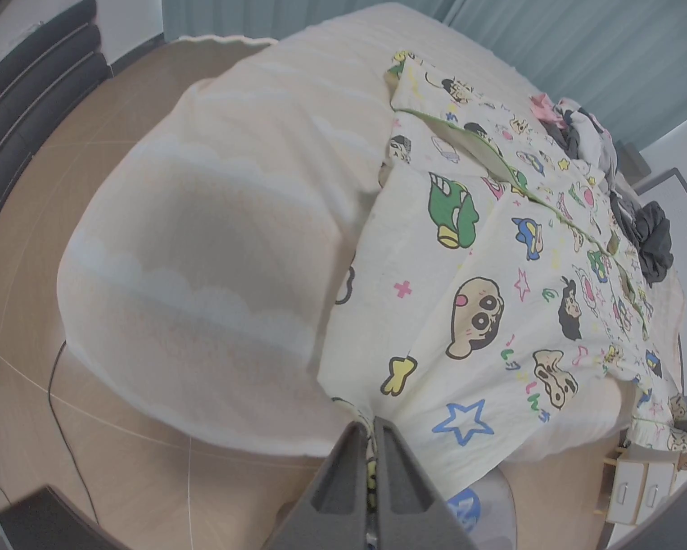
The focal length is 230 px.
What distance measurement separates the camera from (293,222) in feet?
0.397

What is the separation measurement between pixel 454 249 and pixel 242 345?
0.370 feet

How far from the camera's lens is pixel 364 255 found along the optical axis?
105 millimetres

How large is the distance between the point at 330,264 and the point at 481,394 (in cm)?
10.9

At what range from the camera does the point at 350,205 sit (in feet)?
0.432

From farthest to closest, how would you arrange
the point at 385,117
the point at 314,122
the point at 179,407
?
the point at 385,117, the point at 314,122, the point at 179,407

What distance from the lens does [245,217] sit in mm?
117

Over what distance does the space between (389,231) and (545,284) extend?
0.454ft

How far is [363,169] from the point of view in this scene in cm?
14.7

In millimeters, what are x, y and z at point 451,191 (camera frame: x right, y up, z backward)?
(59, 48, -119)

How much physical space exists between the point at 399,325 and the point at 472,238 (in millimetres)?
66

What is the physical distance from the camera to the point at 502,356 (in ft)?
0.368

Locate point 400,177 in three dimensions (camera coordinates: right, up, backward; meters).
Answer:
(0.028, 0.050, -0.114)

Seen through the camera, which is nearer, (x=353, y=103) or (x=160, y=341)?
(x=160, y=341)

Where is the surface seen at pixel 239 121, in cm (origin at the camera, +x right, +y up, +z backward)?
(-7.5, 10.9, -14.5)

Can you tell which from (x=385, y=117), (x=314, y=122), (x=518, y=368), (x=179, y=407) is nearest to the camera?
(x=179, y=407)

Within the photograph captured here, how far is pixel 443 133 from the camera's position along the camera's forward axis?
7.49 inches

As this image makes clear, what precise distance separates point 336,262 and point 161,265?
0.085 m

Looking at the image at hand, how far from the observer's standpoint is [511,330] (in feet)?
0.386

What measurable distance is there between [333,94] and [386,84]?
0.080m

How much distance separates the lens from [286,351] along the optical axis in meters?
0.098

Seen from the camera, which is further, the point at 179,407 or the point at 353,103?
the point at 353,103
